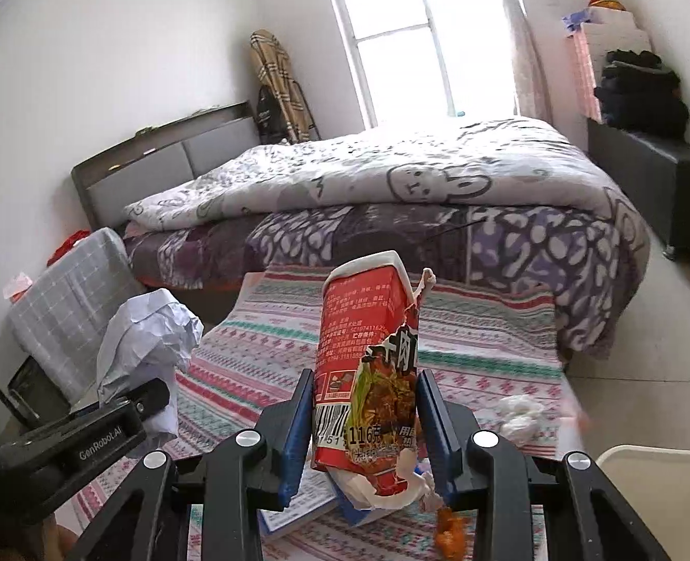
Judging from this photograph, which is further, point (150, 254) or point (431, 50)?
point (431, 50)

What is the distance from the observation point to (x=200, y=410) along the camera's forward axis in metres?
0.421

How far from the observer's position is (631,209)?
16.51 inches

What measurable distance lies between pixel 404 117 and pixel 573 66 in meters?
1.481

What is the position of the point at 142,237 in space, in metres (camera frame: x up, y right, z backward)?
(0.222, -0.978, -1.304)

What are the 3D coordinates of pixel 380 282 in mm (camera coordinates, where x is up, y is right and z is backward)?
(-1, 13, -120)

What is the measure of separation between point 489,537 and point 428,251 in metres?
0.525

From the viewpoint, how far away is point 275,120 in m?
2.326

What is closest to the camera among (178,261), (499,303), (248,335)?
(499,303)

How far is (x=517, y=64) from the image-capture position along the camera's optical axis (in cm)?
158.6

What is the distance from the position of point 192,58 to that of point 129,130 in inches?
31.69

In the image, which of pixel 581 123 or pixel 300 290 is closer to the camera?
pixel 300 290

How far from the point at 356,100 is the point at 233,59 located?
1.146 meters

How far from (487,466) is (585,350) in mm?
518

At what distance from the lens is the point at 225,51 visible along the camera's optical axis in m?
2.022

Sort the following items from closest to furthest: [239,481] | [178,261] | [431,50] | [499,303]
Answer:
[239,481]
[499,303]
[178,261]
[431,50]

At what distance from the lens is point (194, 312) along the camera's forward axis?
46.24 inches

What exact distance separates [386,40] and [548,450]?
2.835 metres

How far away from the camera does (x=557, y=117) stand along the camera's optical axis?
5.658ft

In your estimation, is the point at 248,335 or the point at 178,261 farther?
the point at 178,261

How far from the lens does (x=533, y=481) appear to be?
0.056 m

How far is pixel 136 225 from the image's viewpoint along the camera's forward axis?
1.363 m

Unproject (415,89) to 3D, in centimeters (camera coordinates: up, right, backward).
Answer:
(157.9, 54.0, -223.3)
